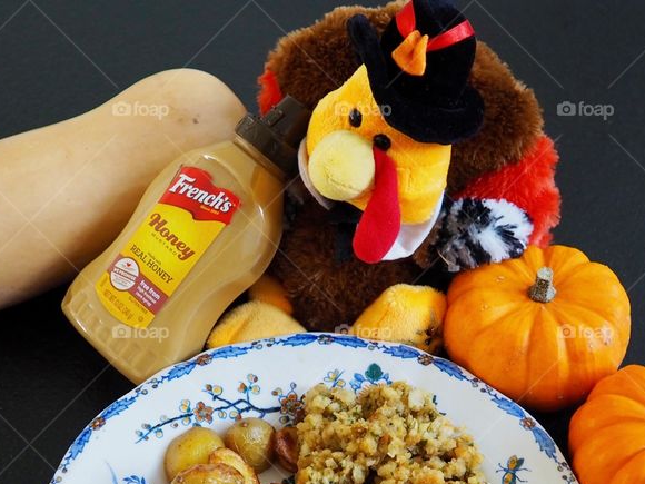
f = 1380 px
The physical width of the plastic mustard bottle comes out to 6.3 cm.
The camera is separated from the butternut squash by 66.1 cm.
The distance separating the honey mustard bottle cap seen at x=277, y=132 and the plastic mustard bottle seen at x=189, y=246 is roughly 6.6 cm.
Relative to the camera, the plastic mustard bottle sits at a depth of 63.8 cm.
